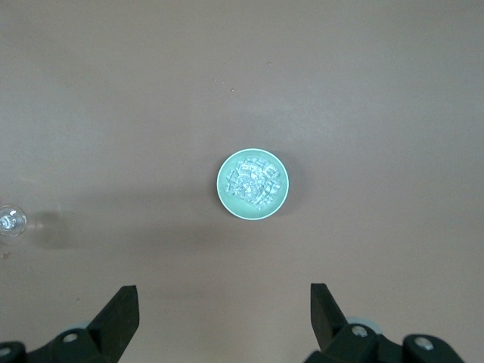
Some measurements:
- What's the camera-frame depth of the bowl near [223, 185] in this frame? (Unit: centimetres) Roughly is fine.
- Approximately 57 cm.
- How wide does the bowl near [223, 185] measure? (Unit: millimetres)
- Approximately 138 mm.
